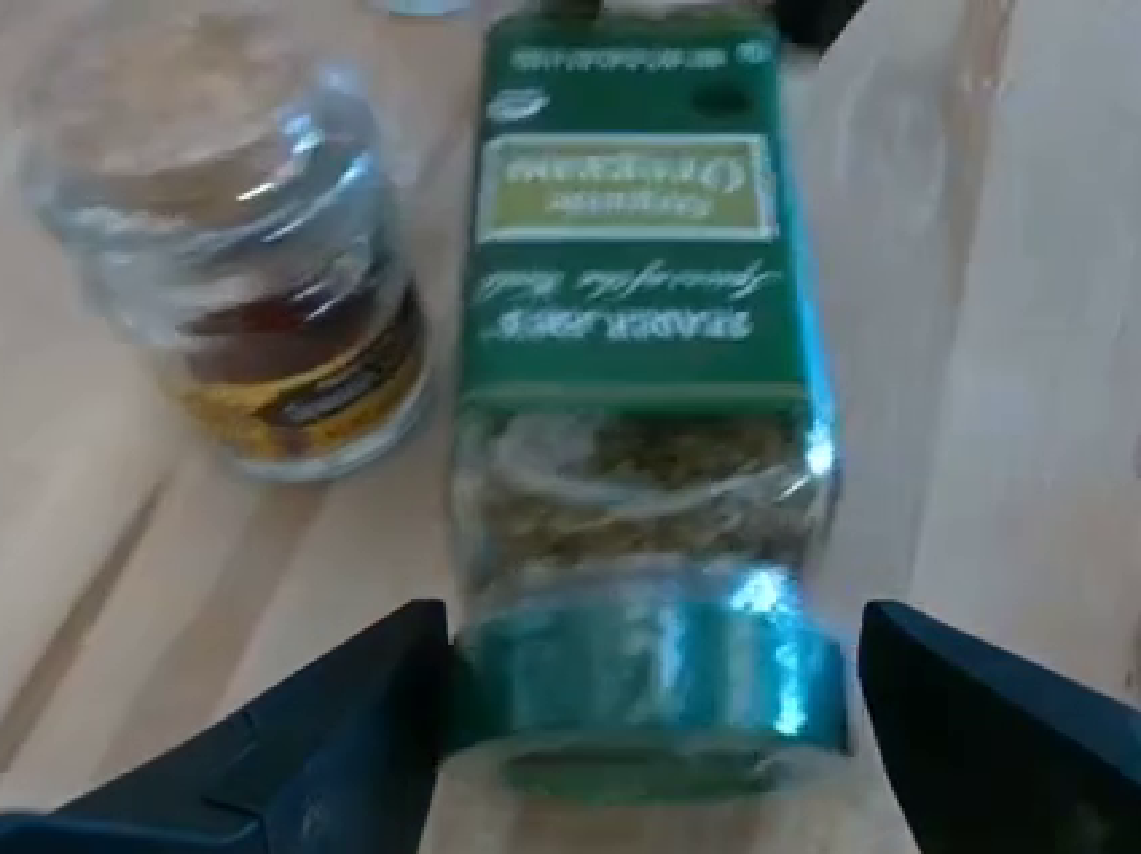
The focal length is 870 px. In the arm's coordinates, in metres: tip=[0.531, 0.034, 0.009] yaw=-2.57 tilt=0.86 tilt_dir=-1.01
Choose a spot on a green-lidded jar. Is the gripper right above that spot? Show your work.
Green-lidded jar: at (653, 686)
Spot straight below the gripper: (658, 636)
Offset right in the image ≈ -0.004 m
Offset up in the image ≈ -0.013 m
Image right, in the arm's axes = (cos(yaw), sin(yaw)) = (cos(-2.57), sin(-2.57)) = (-0.841, -0.541)
Image up, in the arm's axes = (-sin(yaw), cos(yaw)) = (0.541, -0.841)
Move = offset right × image right + offset up × image up = -0.004 × (-0.841, -0.541) + (-0.013) × (0.541, -0.841) = (-0.004, 0.013) m
Target = tip + move = (0.531, 0.034) + (-0.004, 0.013) = (0.527, 0.047) m
Distance to move = √((-0.004)² + 0.013²) = 0.014 m
Lined up (within 0.02 m)? 0.014 < 0.02, so yes
